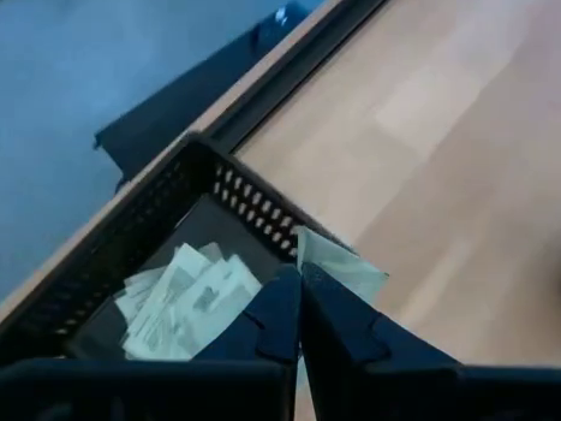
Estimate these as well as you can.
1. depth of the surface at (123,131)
63.0 cm
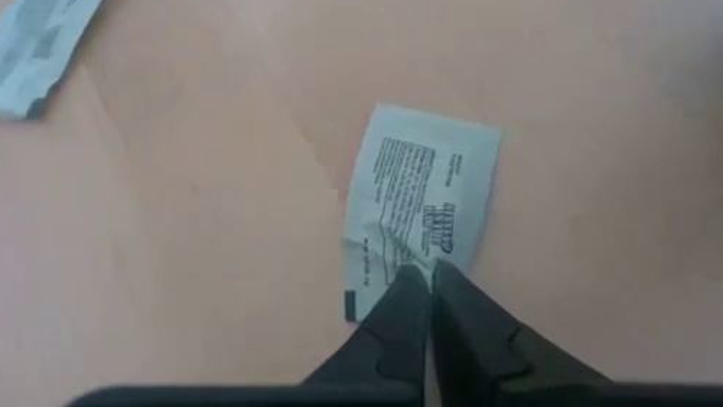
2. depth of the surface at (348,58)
14.0 cm
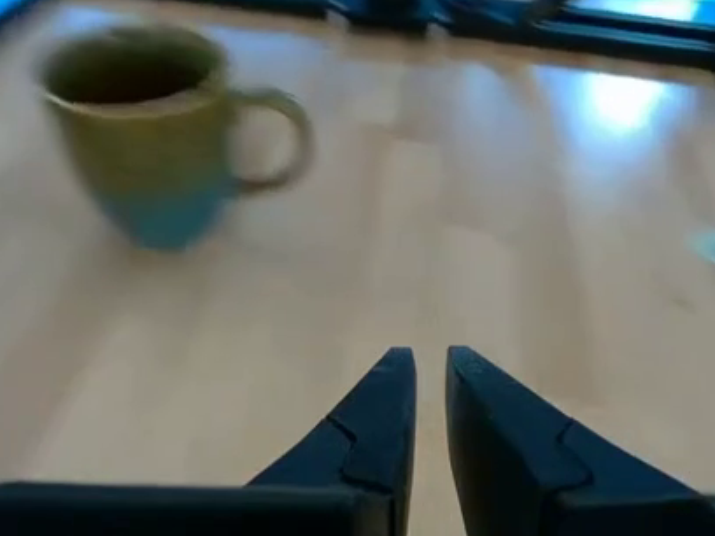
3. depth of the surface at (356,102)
50.4 cm
